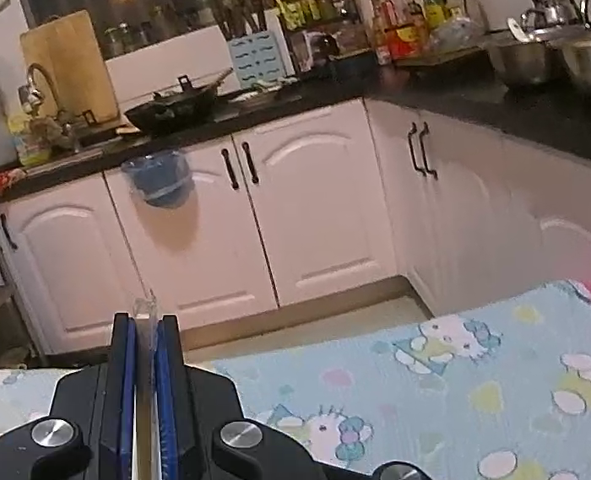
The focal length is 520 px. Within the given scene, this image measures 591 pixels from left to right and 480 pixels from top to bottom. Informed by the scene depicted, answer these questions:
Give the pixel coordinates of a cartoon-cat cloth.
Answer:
(572, 451)

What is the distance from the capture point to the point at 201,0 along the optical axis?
1952 mm

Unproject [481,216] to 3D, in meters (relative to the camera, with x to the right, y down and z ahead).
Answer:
(0.348, -0.037, 0.915)

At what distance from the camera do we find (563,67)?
0.65 m

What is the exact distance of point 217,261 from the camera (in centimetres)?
164.0

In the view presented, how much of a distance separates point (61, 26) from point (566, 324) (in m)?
2.04

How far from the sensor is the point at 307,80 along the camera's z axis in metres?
1.85

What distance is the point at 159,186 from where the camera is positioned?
149.3 centimetres

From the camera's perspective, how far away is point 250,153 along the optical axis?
5.042ft

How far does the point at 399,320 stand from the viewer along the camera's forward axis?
1608 millimetres

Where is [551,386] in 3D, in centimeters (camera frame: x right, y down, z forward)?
(23.4, 12.7, 40.6)

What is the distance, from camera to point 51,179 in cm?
149.0

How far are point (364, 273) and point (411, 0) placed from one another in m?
1.00

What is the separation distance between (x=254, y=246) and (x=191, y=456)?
1570 mm

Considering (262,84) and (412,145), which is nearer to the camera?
(412,145)

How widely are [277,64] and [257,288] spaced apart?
885 millimetres

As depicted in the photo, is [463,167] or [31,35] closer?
[463,167]

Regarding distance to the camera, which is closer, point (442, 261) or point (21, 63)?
point (442, 261)
